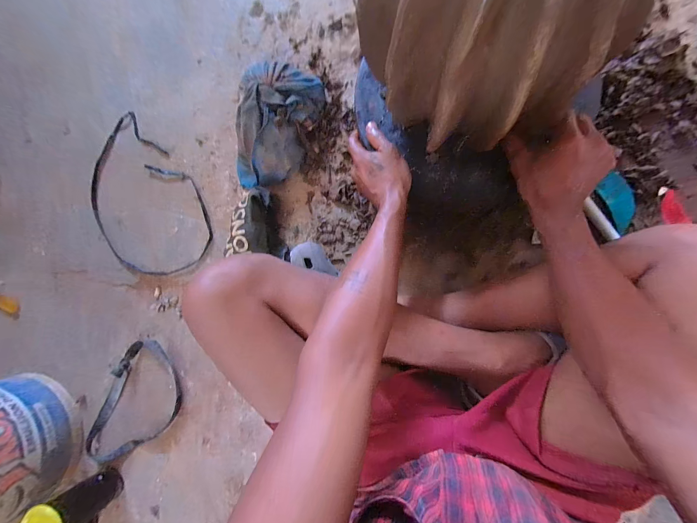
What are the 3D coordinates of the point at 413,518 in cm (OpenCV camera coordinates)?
(5.0, 19.6, 22.5)

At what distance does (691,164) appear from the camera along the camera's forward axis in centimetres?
46.7

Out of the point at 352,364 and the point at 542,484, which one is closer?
the point at 352,364

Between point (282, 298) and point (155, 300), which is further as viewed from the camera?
point (155, 300)

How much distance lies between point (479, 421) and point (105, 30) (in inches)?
42.83

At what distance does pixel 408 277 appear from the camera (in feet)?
1.812

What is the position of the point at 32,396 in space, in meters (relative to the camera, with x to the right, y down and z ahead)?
(-0.659, 0.281, 0.616)

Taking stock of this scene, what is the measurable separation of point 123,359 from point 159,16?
743mm

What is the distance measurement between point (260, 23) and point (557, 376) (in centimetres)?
81.7

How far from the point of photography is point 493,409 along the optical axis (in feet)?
1.256

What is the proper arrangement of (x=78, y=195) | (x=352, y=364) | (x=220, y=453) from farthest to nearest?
1. (x=78, y=195)
2. (x=220, y=453)
3. (x=352, y=364)

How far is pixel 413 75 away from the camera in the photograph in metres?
0.286

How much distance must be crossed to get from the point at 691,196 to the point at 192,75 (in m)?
0.923

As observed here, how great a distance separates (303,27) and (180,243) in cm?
50.6

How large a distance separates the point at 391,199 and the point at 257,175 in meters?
0.285

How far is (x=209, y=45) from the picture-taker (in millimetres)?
624

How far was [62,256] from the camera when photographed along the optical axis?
65.9 cm

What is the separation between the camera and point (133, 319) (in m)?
0.639

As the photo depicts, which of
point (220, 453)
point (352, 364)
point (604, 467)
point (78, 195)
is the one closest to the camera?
point (352, 364)

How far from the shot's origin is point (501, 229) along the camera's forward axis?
1.675 ft

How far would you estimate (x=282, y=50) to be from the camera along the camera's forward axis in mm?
599

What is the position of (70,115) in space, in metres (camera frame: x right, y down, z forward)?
(-0.618, -0.325, 0.657)

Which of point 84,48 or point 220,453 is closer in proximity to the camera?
point 220,453
